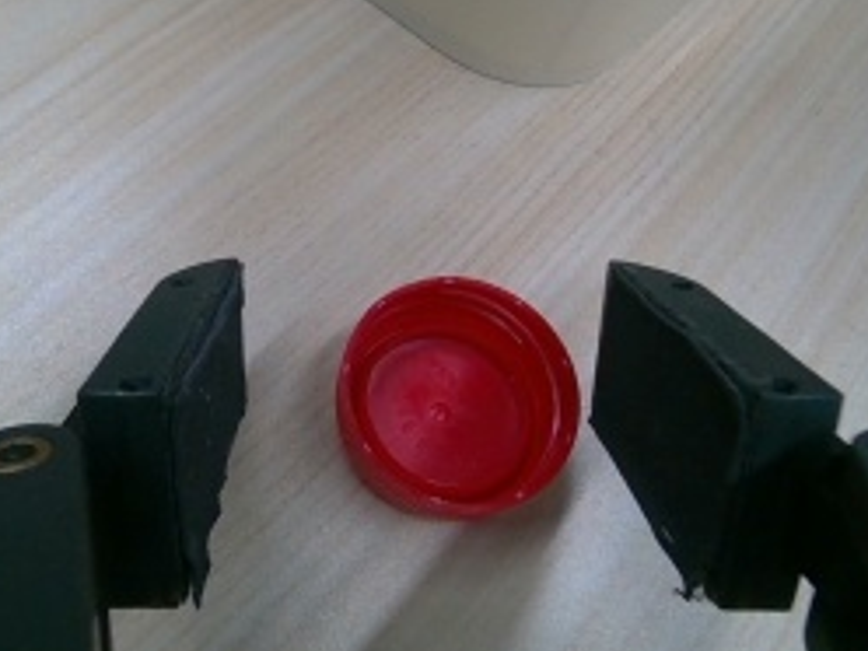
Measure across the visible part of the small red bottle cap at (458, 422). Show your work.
True size ≈ 3.3 cm
Opposite edges: (458, 278), (458, 516)
Size in pixels = 516 − 278 = 238 px
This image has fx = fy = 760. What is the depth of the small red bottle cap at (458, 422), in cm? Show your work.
Depth = focal length × true size / size in pixels = 760 × 3.3 / 238 = 10.5 cm
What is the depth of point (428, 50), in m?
0.144
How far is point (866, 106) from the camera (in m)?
0.156
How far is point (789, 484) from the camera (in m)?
0.069
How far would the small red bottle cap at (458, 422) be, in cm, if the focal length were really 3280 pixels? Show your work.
Depth = focal length × true size / size in pixels = 3280 × 3.3 / 238 = 45.5 cm
